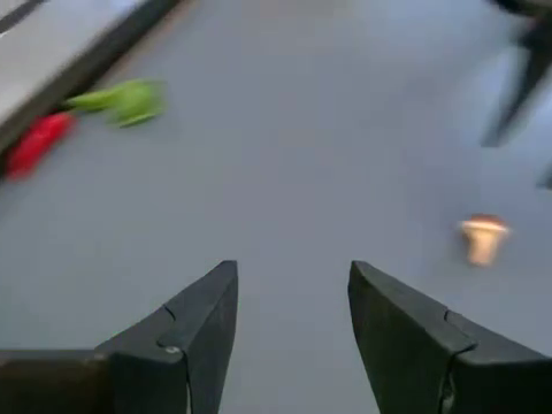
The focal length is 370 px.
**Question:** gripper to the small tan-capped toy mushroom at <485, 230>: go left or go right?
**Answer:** right

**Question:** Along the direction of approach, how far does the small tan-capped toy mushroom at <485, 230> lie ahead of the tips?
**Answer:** 14.1 centimetres

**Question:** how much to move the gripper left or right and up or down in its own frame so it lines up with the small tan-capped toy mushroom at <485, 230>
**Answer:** right by 14.4 centimetres, down by 4.6 centimetres

